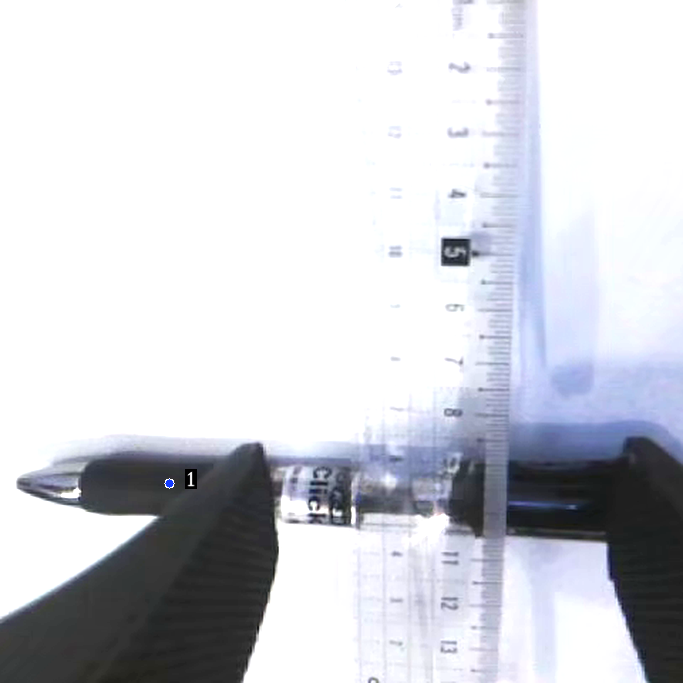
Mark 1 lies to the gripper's left.
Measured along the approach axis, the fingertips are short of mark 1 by 1.8 centimetres.
